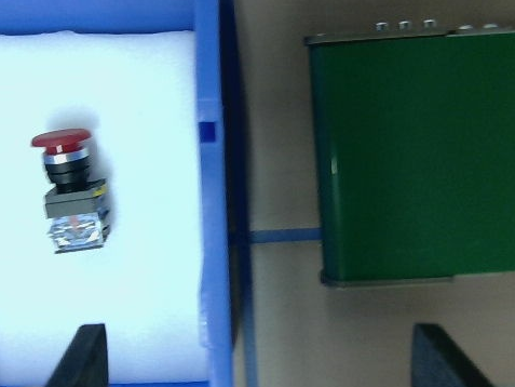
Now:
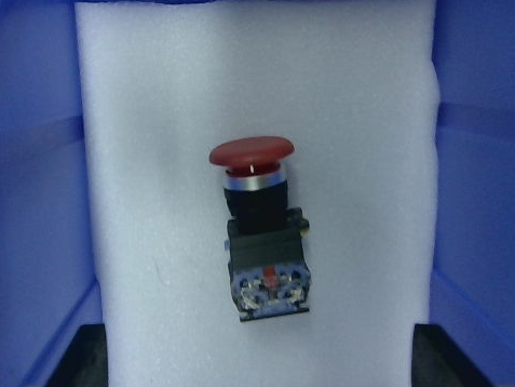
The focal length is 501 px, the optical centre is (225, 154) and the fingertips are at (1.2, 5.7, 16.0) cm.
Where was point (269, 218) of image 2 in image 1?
[75, 182]
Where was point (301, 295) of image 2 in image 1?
[97, 236]
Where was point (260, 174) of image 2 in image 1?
[66, 153]
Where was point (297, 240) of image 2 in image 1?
[92, 199]
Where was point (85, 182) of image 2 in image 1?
out of view
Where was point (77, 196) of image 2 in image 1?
out of view
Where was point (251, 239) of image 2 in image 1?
[60, 197]
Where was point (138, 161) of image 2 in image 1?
out of view
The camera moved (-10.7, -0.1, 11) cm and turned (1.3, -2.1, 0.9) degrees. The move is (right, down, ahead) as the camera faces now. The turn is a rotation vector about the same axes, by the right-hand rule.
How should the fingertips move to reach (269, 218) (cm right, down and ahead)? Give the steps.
In image 1: (75, 182)
Lens distortion: small
Without the rotation = (75, 182) rotated by (-1.3, 2.1, -0.9) degrees = (95, 195)
Disparity in x = 95 - 269 = -174 px
Pixels from centre = 95 - 225 = -130 px
Depth = (focal length × move right - pixels from centre × move ahead) / disparity = (501 × (-10.7) - (-130) × 11) / (-174) = (-5360.7 - (-1430)) / (-174) = -3930.7 / (-174) = 22.6 cm
Right of the camera = (x - centre x) × depth / focal length = (269 - 225) × 22.6 / 501 = 2.0 cm
Down from the camera = (y - centre y) × depth / focal length = (218 - 154) × 22.6 / 501 = 2.9 cm
Offset = (right, down, depth) - fingertips = (2.0, 2.9, 22.6) - (1.2, 5.7, 16.0) = (0.8, -2.8, 6.6) cm
Is that point where the fingertips would close? no
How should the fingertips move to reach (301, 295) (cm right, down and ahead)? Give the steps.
In image 1: (97, 236)
Lens distortion: small
Without the rotation = (97, 236) rotated by (-1.3, 2.1, -0.9) degrees = (117, 249)
Disparity in x = 117 - 301 = -184 px
Pixels from centre = 117 - 225 = -108 px
Depth = (focal length × move right - pixels from centre × move ahead) / disparity = (501 × (-10.7) - (-108) × 11) / (-184) = (-5360.7 - (-1188)) / (-184) = -4172.7 / (-184) = 22.7 cm
Right of the camera = (x - centre x) × depth / focal length = (301 - 225) × 22.7 / 501 = 3.4 cm
Down from the camera = (y - centre y) × depth / focal length = (295 - 154) × 22.7 / 501 = 6.4 cm
Offset = (right, down, depth) - fingertips = (3.4, 6.4, 22.7) - (1.2, 5.7, 16.0) = (2.2, 0.7, 6.7) cm
Is that point where the fingertips would close? no
